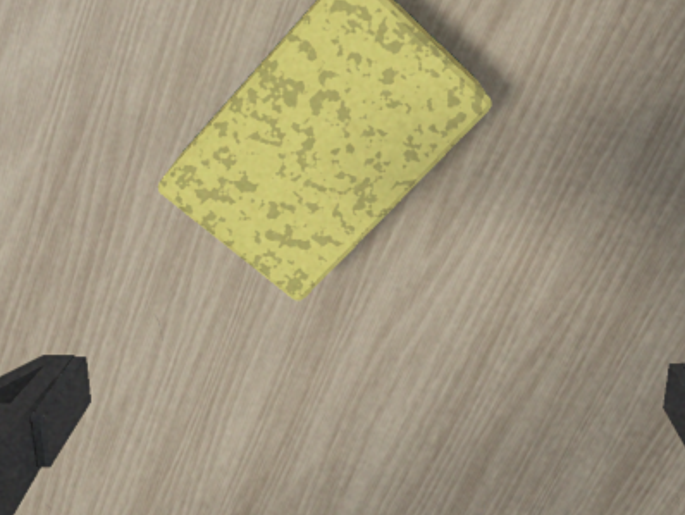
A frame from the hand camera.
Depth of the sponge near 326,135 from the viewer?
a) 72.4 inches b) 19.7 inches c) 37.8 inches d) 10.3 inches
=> d
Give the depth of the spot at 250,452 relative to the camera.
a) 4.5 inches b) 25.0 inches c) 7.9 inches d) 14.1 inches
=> d
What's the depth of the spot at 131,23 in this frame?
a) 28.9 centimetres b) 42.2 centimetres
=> a
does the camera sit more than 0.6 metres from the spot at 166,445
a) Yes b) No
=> b
